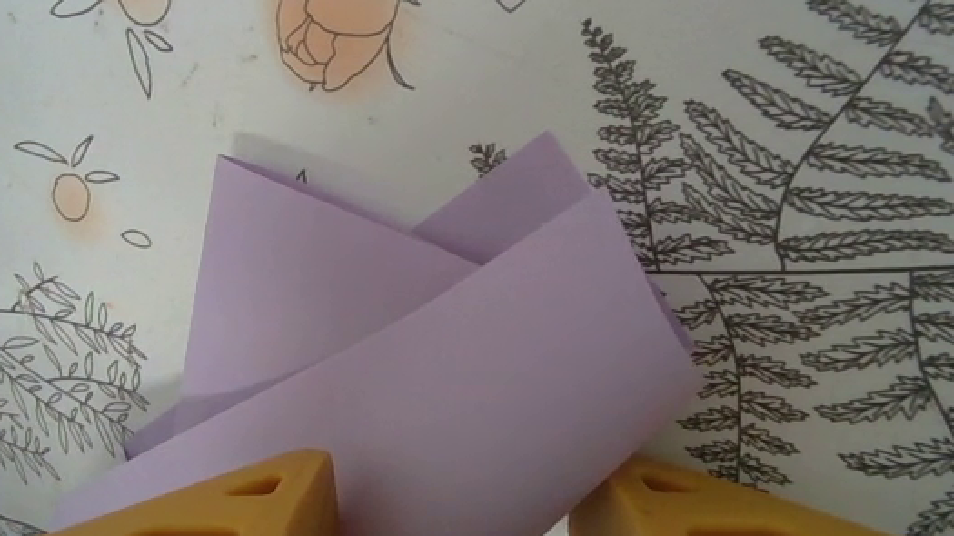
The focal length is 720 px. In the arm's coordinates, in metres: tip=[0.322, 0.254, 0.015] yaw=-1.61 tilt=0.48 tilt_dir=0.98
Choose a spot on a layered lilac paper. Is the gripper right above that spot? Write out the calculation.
Layered lilac paper: at (482, 360)
Going straight down, the gripper lands at: (462, 485)
Error right in the image ≈ 0.006 m
Error up in the image ≈ 0.021 m
Image right, in the arm's axes = (cos(yaw), sin(yaw)) = (cos(-1.61), sin(-1.61)) = (-0.039, -0.999)
Image up, in the arm's axes = (-sin(yaw), cos(yaw)) = (0.999, -0.039)
Move = error right × image right + error up × image up = 0.006 × (-0.039, -0.999) + 0.021 × (0.999, -0.039) = (0.021, -0.007) m
Goal = tip + move = (0.322, 0.254) + (0.021, -0.007) = (0.343, 0.247) m
Distance to move = √(0.021² + (-0.007)²) = 0.022 m
Lined up (within 0.02 m)? 0.022 ≥ 0.02, so no
